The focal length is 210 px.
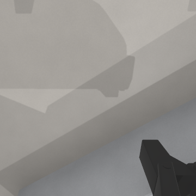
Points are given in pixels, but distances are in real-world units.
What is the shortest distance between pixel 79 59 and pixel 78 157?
9.1 cm

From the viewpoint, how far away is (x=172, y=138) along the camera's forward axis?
5.94 inches

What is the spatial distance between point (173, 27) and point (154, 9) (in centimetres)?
1.8

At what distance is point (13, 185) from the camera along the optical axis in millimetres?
200

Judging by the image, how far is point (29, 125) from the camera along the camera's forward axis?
0.559 feet

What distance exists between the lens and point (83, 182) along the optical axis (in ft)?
0.536

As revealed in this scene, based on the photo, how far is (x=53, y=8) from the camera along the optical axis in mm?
133

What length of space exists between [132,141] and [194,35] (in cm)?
8.9

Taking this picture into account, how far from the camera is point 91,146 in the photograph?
0.185 meters

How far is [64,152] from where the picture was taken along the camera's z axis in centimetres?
18.6

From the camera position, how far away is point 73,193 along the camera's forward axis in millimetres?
160

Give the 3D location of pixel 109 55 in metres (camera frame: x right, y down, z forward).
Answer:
(0.008, -0.030, 0.150)

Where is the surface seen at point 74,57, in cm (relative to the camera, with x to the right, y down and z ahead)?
(-1.7, -2.9, 14.8)

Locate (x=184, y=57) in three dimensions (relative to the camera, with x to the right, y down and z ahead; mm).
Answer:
(62, -29, 156)

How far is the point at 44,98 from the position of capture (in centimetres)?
16.1
